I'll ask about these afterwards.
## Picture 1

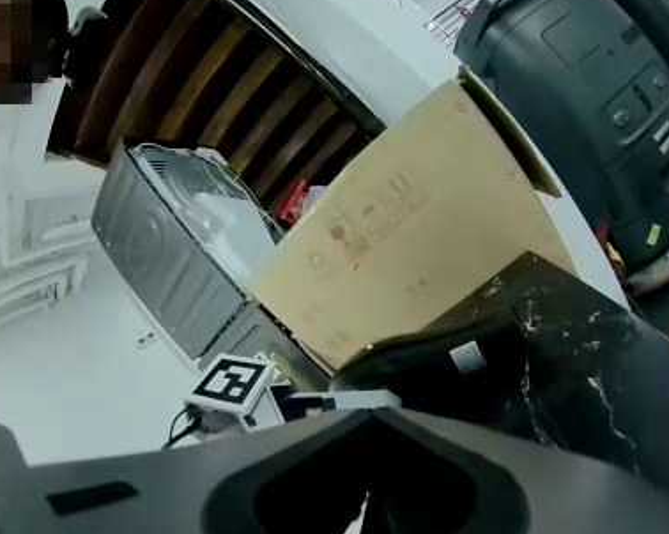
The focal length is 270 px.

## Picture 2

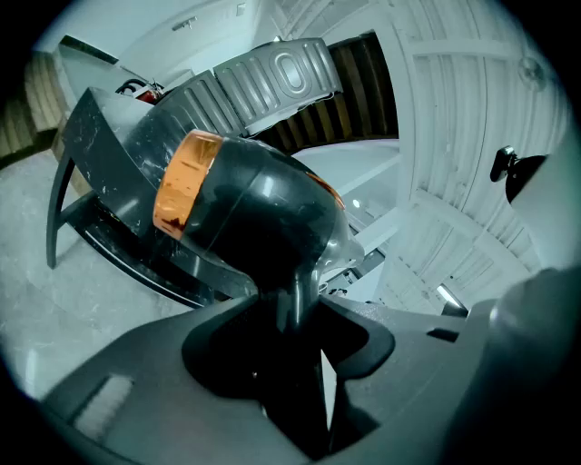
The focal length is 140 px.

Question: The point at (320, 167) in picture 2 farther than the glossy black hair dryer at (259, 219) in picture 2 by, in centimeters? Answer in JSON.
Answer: {"result_cm": 171.6}

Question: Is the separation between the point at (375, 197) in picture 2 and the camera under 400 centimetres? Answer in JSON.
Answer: {"result": false}

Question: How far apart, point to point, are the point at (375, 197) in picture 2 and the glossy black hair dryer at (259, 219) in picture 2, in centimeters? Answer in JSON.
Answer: {"result_cm": 732.5}

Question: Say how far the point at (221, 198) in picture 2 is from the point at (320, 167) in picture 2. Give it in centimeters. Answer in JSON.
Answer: {"result_cm": 197.6}

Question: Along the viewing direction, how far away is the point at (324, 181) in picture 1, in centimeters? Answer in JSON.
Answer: {"result_cm": 254.7}

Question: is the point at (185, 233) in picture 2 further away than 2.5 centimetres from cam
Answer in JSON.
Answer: {"result": true}

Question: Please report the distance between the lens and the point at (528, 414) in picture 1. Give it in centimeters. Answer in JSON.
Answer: {"result_cm": 15.9}

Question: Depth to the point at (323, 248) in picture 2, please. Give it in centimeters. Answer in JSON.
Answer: {"result_cm": 7.2}

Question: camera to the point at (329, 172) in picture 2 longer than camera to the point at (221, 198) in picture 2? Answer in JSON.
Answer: {"result": true}

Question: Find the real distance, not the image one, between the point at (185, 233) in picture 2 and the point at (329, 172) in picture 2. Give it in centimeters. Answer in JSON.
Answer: {"result_cm": 178.9}

